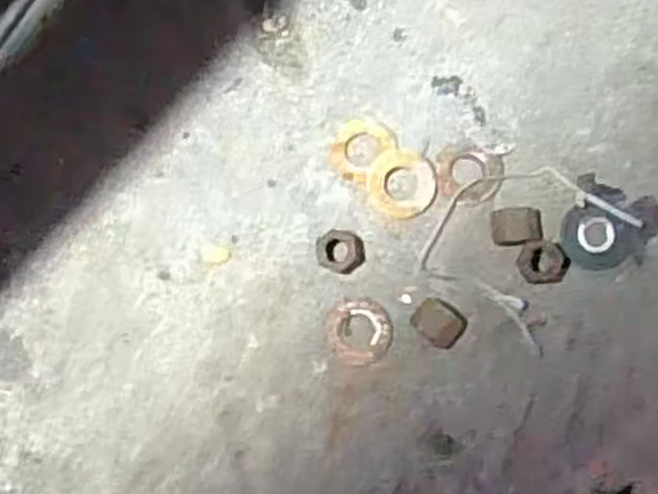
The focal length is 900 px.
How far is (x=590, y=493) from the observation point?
16.50 inches

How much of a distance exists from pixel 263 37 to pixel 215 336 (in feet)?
0.505

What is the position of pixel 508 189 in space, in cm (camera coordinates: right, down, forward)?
(8.7, -2.8, 43.3)

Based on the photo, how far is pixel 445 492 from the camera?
427 millimetres

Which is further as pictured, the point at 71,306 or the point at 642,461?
the point at 71,306

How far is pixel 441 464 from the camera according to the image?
0.429 meters

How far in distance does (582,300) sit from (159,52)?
0.247 m

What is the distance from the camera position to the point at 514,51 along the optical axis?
0.445m

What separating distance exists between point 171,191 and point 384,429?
0.160 m

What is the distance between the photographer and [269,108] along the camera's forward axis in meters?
0.456

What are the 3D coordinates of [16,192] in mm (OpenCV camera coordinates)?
(-161, -28, 471)

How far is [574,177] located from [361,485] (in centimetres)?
18.1

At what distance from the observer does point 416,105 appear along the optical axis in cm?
44.5

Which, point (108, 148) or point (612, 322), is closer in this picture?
point (612, 322)

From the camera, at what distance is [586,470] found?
0.421m

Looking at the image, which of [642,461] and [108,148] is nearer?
[642,461]

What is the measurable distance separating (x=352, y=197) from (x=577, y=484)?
174 mm

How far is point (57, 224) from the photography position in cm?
46.8

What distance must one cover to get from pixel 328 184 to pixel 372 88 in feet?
0.174

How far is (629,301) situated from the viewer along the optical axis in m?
0.423

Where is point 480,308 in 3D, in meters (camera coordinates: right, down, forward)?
(0.073, 0.030, 0.431)
